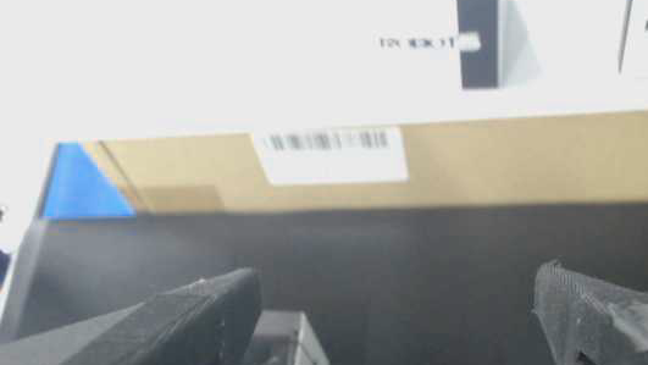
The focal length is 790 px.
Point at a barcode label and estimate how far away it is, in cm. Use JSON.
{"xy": [326, 156], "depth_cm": 37.2}
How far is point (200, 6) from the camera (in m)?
0.34
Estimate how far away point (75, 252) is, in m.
0.42
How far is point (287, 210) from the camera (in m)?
0.41
